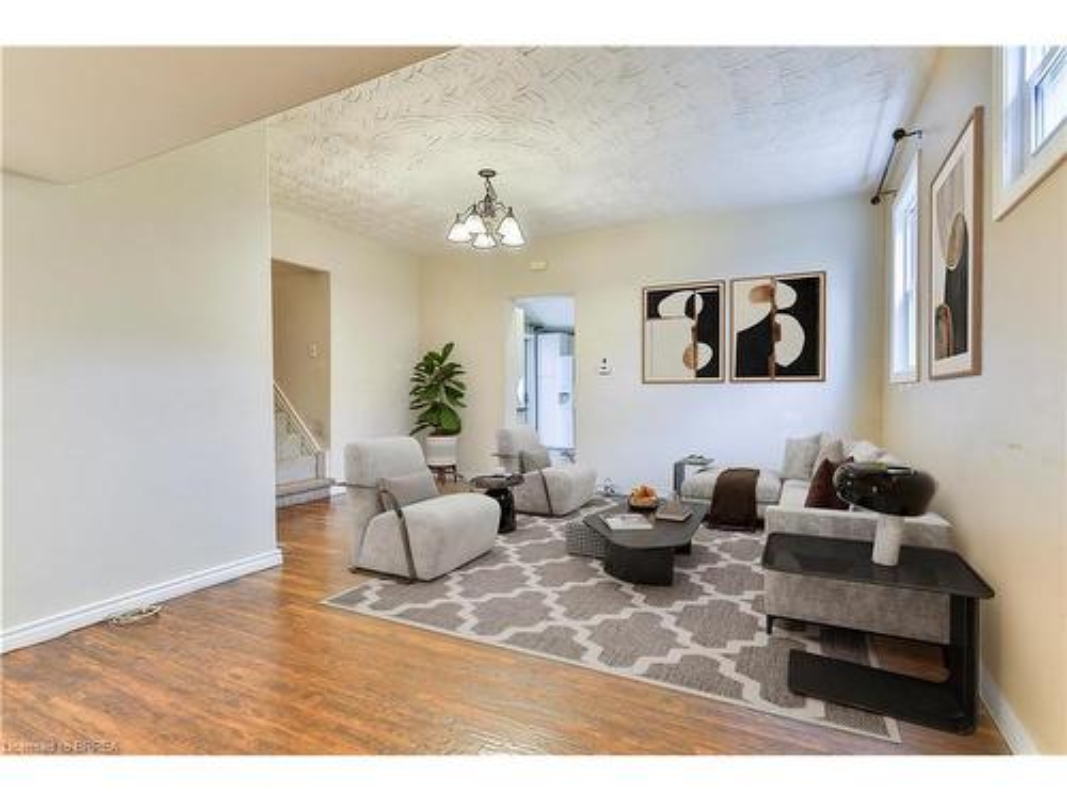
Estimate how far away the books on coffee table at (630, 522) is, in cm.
354.7
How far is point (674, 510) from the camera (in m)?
3.646
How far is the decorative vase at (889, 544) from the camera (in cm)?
217.8
